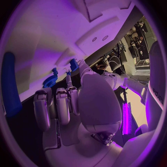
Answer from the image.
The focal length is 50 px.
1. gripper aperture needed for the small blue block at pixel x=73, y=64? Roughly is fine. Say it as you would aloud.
two centimetres
